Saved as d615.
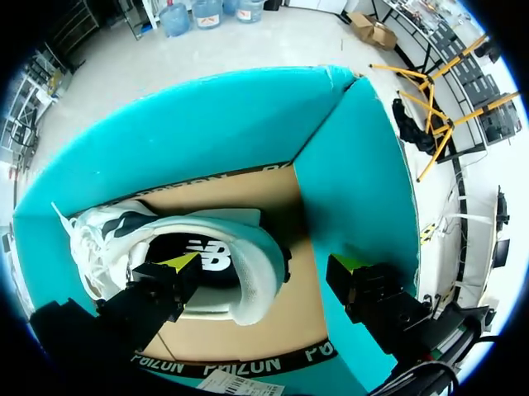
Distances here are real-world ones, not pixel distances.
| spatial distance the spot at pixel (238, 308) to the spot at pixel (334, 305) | 122 millimeters. |
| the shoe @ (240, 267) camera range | 87 millimeters. |
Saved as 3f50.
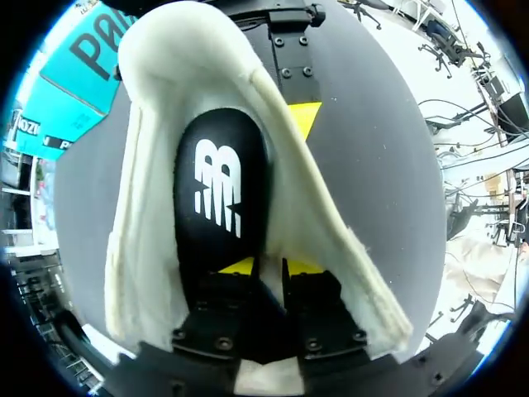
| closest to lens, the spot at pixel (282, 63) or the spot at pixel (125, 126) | The spot at pixel (282, 63). |
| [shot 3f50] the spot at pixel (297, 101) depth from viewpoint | 83 millimeters. |
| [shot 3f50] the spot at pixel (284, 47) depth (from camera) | 72 millimeters. |
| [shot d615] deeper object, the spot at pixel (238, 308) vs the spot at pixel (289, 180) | The spot at pixel (289, 180). |
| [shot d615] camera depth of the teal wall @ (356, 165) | 92 millimeters. |
